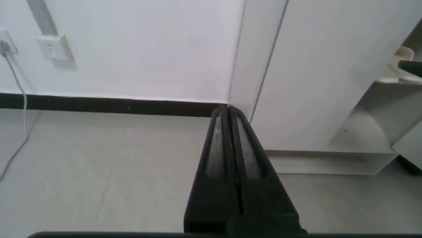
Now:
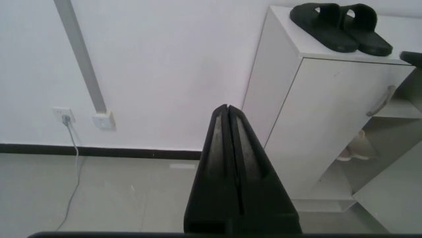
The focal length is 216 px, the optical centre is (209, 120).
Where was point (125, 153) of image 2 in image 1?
[91, 104]
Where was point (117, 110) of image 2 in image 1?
[72, 33]
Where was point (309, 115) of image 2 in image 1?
out of view
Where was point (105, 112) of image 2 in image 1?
[55, 34]
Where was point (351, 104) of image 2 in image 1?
out of view
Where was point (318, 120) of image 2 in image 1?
out of view
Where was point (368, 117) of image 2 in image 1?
out of view
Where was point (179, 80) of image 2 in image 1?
out of view
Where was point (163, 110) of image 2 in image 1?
[135, 33]
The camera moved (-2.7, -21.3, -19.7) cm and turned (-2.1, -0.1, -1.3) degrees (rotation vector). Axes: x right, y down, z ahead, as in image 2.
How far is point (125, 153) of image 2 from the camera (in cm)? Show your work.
In image 1: (91, 104)
Lens distortion: small
With the camera's turn undone = (91, 104) rotated by (2.1, 0.1, 1.3) degrees = (92, 93)
Disparity in y = 93 - 153 = -60 px
Pixels from centre = 93 - 120 = -27 px
Depth = (focal length * move down - pixels from centre * move ahead) / disparity = (216 * (-21.3) - (-27) * (-19.7)) / (-60) = (-4600.8 - 531.9) / (-60) = -5132.7 / (-60) = 85.5 cm
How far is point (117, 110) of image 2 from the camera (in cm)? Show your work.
In image 1: (72, 33)
Lens distortion: small
With the camera's turn undone = (72, 33) rotated by (2.1, 0.1, 1.3) degrees = (72, 21)
Disparity in y = 21 - 110 = -89 px
Pixels from centre = 21 - 120 = -99 px
Depth = (focal length * move down - pixels from centre * move ahead) / disparity = (216 * (-21.3) - (-99) * (-19.7)) / (-89) = (-4600.8 - 1950.3) / (-89) = -6551.1 / (-89) = 73.6 cm
